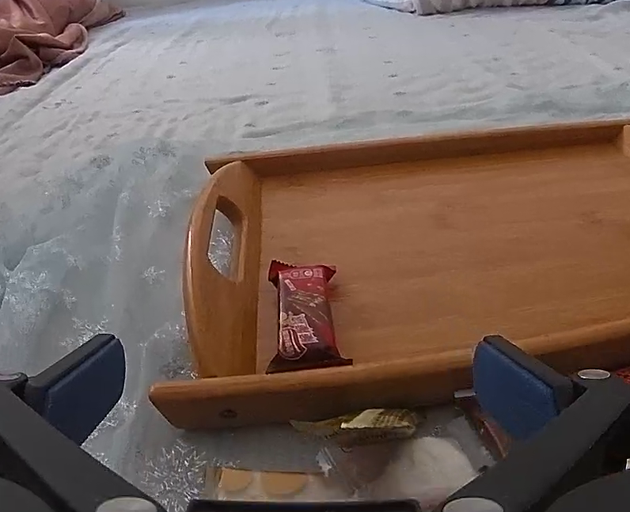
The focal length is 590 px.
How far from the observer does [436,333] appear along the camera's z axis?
28.8 cm

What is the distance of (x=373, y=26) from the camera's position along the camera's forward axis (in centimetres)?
100.5

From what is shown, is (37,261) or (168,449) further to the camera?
(37,261)

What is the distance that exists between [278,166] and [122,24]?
113.6 cm

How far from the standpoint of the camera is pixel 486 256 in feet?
1.110

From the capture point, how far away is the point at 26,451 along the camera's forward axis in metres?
0.072

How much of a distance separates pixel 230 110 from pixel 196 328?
41.9cm

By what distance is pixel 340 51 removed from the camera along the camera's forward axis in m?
0.841

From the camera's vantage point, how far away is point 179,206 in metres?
0.422

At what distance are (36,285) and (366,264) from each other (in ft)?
0.645

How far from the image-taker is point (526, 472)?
0.071m

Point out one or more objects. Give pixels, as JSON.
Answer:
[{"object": "wooden tray", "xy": [459, 377]}]

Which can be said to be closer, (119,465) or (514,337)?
(119,465)

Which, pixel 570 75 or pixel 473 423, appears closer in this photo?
pixel 473 423

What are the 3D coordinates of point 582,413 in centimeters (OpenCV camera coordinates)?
(4.2, 2.6, 8.6)

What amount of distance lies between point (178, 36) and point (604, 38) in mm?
785

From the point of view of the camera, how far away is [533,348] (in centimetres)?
24.2

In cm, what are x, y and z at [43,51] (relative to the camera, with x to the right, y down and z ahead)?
(-50.7, -37.2, 97.5)
